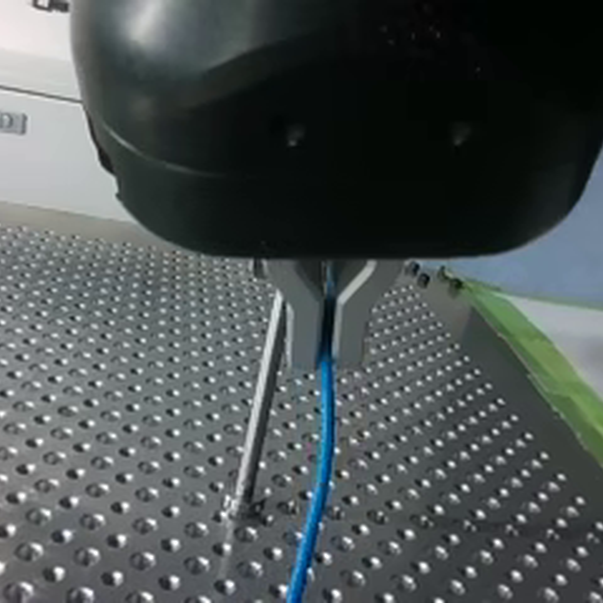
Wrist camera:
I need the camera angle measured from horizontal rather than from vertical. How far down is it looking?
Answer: approximately 19°
